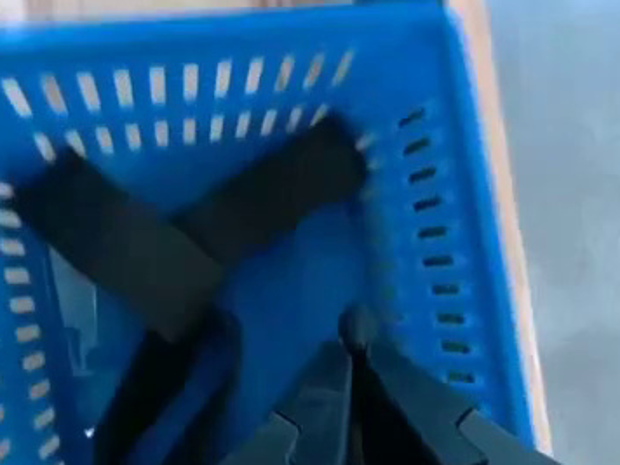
Which sits closer to the camera, the surface at <28, 112> or the surface at <420, 429>, in this frame? It's the surface at <420, 429>.
Can you tell how far the surface at <100, 417> is from the camera, in metres? 0.145 metres or so.
Estimate depth: the surface at <403, 368>. [metres] About 0.087 metres.
What is the range offset of the surface at <535, 91> behind the surface at <258, 96>, in metres? Looks like 1.071 metres.
